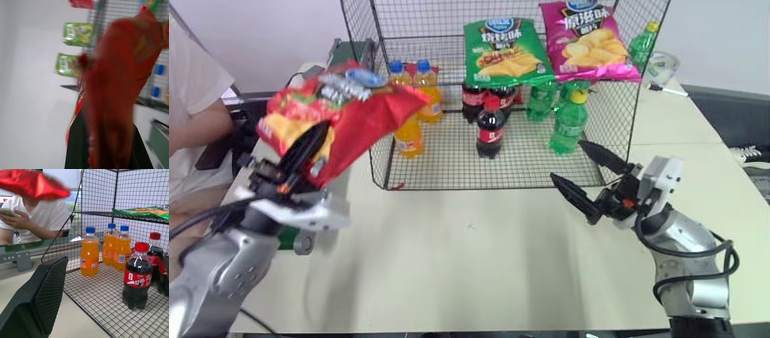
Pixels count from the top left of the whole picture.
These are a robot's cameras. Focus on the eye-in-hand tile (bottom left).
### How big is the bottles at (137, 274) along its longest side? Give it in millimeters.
158 millimeters.

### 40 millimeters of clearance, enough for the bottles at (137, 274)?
No.

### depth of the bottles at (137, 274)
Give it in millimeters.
323 millimeters.

